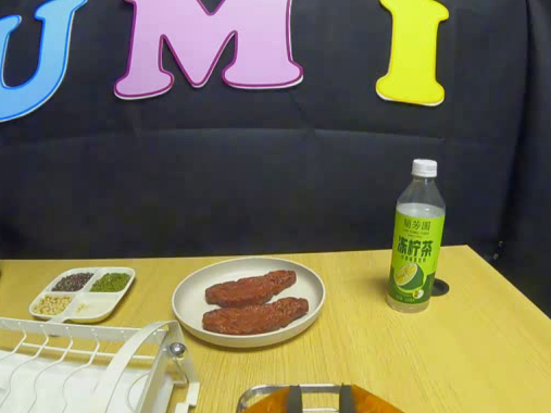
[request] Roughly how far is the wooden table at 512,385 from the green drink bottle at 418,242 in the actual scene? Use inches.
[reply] 8.1
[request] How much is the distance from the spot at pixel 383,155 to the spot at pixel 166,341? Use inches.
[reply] 21.5
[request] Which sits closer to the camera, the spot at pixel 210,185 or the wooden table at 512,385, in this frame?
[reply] wooden table at 512,385
